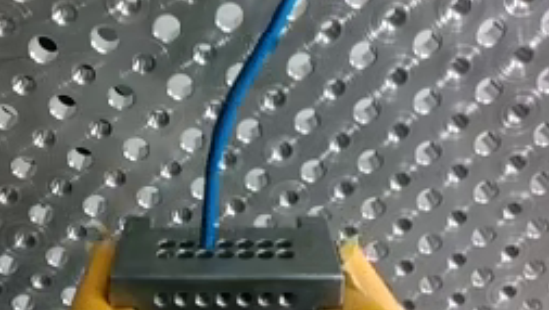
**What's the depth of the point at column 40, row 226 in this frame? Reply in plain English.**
In this image, the depth of the point at column 40, row 226 is roughly 234 millimeters.

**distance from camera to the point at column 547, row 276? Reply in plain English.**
In camera coordinates, the point at column 547, row 276 has a depth of 266 millimeters.

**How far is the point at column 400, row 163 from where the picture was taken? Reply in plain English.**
The distance from the camera to the point at column 400, row 163 is 235 millimeters.

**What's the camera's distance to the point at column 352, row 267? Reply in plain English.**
Along the camera's viewing axis, the point at column 352, row 267 is 126 millimeters out.

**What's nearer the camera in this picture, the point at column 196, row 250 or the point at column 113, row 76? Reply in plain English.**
Between the point at column 196, row 250 and the point at column 113, row 76, the one more in the foreground is the point at column 196, row 250.

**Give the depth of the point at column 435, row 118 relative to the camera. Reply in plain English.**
The range from the camera to the point at column 435, row 118 is 228 millimeters.

